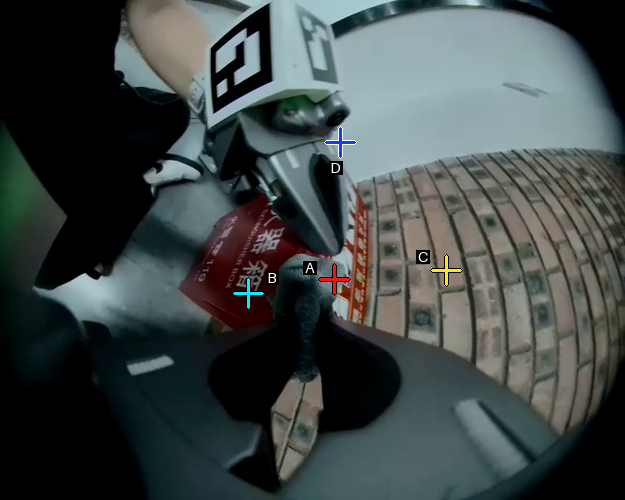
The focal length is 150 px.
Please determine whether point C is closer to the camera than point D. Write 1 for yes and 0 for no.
1
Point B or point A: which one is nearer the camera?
point A
